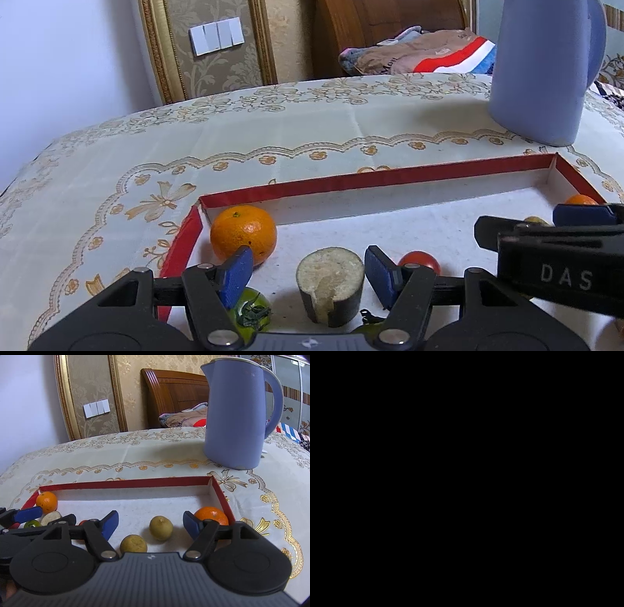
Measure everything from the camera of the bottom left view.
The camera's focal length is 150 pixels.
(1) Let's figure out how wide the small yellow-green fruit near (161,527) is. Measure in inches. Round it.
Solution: 1 in.
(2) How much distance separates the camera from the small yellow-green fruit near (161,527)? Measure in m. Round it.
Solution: 0.15 m.
